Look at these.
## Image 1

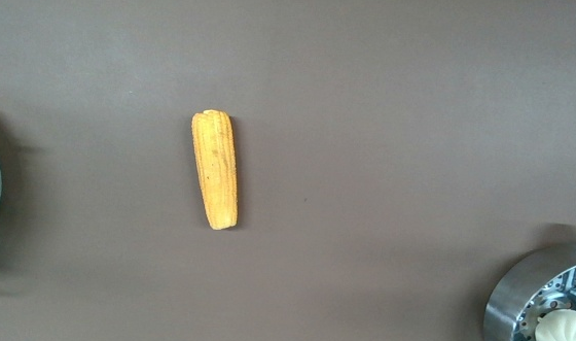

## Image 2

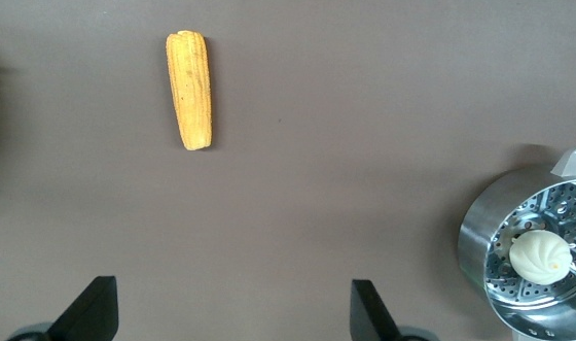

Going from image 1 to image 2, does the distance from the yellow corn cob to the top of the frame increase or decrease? Decrease
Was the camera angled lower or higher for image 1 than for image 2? Higher
